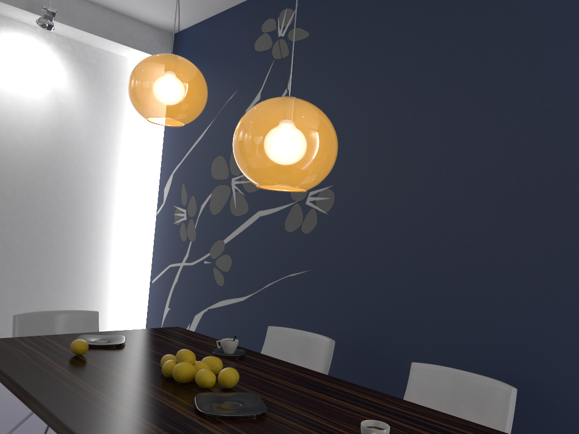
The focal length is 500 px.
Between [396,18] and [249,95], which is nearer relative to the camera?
[396,18]

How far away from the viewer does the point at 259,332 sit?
13.1ft

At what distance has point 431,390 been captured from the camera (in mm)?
2432

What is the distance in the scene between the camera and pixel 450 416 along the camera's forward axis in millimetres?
1765

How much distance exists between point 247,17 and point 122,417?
3.82 m

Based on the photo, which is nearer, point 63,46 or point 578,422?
point 578,422

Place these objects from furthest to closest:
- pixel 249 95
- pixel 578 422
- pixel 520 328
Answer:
1. pixel 249 95
2. pixel 520 328
3. pixel 578 422

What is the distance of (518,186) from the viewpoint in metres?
2.64

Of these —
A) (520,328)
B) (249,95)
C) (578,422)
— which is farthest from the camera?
(249,95)

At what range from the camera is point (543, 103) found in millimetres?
2587

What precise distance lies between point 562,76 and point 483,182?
2.14 feet

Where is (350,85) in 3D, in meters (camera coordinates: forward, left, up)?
(3.54, -0.43, 0.93)

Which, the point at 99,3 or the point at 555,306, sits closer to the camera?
the point at 555,306

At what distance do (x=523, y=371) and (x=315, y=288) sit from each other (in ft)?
4.86

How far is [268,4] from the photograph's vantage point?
14.1ft

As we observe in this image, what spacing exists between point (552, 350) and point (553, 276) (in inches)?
14.1

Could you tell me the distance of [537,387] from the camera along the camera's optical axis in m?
2.48

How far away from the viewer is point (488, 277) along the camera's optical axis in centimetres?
271

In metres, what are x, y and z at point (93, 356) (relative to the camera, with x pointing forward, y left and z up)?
(2.19, 0.86, -0.61)

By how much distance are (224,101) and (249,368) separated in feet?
9.88

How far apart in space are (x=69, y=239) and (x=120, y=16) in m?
2.28

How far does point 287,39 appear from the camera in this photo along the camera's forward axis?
4069mm

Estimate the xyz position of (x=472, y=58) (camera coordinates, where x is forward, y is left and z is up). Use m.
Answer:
(2.89, -1.06, 0.91)
